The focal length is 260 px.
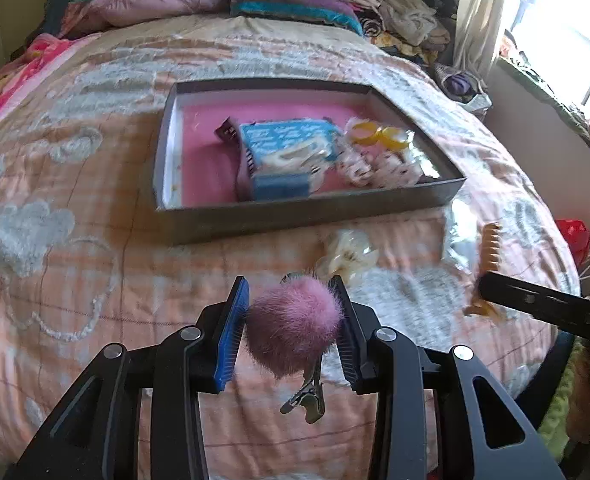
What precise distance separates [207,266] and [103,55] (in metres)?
0.641

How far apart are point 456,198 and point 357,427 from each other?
271 millimetres

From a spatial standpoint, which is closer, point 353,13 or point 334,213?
point 334,213

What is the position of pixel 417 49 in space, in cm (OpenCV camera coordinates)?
(84.0, -124.7, 128.2)

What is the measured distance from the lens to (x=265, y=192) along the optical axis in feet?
0.614

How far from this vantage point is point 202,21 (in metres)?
0.712

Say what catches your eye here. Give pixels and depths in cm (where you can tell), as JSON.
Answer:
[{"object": "barred window", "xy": [587, 20]}, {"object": "peach quilted bedspread", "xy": [124, 222], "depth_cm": 18.2}]

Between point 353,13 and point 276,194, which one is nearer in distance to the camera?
point 276,194

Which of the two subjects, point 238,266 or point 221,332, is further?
point 238,266

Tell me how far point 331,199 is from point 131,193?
0.173 m

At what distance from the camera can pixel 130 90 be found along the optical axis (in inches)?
11.99

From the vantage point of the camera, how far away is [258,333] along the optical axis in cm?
10.1

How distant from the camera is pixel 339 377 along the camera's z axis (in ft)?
0.512

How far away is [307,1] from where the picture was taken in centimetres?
79.3

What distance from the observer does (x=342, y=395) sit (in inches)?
5.88

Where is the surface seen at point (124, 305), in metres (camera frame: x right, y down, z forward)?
(-0.114, 0.046, 0.148)

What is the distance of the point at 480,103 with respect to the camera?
3.589 ft

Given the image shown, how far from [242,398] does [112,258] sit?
5.30 inches
